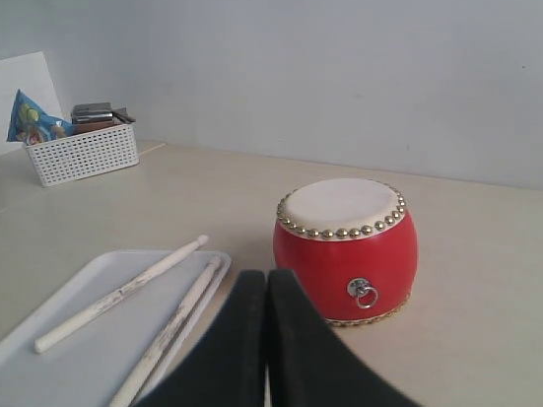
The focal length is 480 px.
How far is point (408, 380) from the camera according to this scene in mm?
398

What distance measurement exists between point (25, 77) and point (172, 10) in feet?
2.120

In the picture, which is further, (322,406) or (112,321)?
(112,321)

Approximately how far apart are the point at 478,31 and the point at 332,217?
1.139 feet

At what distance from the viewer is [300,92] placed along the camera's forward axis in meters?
0.813

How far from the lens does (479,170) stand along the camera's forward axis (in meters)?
0.689

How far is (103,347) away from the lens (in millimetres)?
485

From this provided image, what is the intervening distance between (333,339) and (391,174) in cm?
70.6

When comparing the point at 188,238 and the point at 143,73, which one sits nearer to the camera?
the point at 188,238

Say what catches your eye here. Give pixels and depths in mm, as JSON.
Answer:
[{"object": "white basket", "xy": [85, 154], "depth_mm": 977}]

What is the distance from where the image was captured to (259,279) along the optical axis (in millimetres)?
111

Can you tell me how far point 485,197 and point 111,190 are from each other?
0.623 metres

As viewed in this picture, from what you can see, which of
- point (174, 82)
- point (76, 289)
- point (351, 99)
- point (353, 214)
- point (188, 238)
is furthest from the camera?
point (174, 82)

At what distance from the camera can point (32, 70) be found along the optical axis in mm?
1335

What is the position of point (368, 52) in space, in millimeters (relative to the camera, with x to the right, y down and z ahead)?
(141, -220, 702)

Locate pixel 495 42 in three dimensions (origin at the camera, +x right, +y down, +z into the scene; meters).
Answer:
(0.274, -0.197, 0.595)

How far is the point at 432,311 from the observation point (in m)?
0.467

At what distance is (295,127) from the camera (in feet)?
2.816
